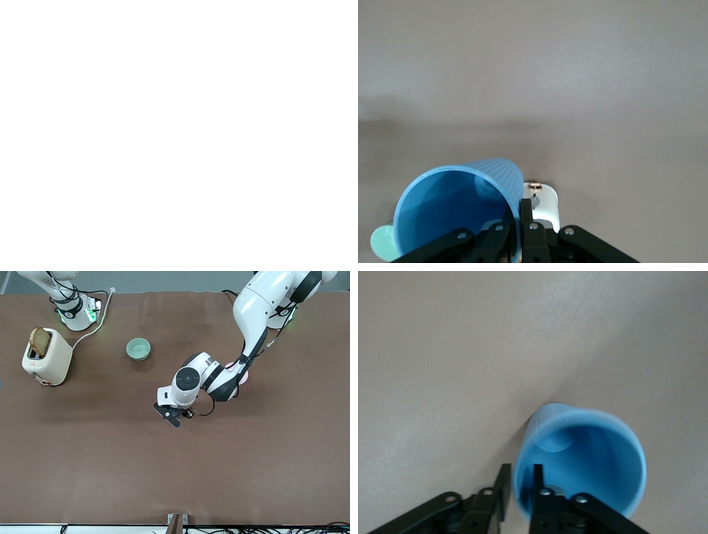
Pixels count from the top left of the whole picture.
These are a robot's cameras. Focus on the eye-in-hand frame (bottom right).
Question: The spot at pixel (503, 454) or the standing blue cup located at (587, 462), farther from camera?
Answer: spot at pixel (503, 454)

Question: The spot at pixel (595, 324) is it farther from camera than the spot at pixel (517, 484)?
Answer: yes

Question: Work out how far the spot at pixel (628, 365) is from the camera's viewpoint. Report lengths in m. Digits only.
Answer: 0.227

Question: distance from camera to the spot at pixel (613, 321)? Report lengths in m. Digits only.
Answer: 0.220

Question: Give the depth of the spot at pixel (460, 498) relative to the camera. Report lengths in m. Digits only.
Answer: 0.111

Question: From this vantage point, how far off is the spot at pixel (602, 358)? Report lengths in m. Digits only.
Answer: 0.223

